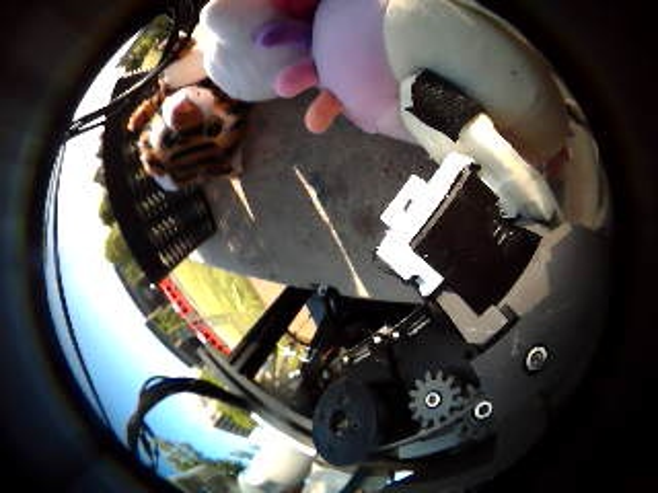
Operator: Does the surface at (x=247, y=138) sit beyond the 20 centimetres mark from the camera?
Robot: Nope.
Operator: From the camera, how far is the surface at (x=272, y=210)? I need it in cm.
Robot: 16.2 centimetres from the camera.
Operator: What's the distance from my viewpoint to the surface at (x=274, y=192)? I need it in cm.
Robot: Maybe 14.8 centimetres.
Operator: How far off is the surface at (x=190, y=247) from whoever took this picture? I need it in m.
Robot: 0.194 metres or so.
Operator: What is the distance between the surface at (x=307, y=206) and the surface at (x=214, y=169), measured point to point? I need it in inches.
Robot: About 3.6 inches.
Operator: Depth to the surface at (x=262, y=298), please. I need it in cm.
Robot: Depth: 164.9 centimetres.
